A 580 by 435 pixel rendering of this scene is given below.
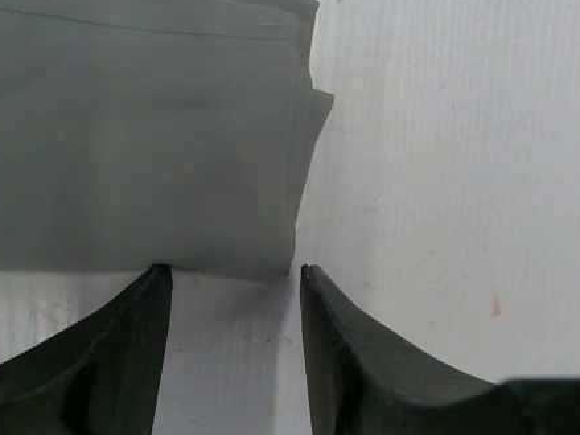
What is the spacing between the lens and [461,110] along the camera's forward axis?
16.7 centimetres

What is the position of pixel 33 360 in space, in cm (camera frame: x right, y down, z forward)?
(-4.1, 2.3, 8.2)

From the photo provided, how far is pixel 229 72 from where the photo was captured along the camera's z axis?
144mm

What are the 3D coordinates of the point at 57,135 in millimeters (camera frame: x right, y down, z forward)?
(-63, -22, 135)

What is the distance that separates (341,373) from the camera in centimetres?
8.3

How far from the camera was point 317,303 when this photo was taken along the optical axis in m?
0.115

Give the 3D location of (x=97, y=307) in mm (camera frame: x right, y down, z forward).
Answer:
(-56, 26, 148)

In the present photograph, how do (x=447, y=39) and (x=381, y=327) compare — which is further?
(x=447, y=39)

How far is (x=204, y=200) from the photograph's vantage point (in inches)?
5.89

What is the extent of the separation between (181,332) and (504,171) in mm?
119

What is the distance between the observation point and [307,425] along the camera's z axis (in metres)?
0.177

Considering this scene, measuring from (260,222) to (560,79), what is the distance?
113 millimetres

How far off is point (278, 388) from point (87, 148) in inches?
3.78

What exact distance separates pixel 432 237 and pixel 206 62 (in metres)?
0.093

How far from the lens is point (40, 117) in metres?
0.133

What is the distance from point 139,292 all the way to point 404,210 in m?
0.091

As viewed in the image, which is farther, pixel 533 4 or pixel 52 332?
pixel 533 4

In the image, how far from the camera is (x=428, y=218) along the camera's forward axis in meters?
0.173

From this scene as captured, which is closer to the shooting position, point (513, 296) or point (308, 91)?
point (308, 91)

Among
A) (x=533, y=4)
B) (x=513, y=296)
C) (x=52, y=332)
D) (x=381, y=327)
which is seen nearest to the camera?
(x=381, y=327)

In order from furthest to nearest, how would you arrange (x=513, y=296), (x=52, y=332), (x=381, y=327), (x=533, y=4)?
(x=513, y=296) → (x=533, y=4) → (x=52, y=332) → (x=381, y=327)

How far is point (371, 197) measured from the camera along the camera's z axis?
0.165 m
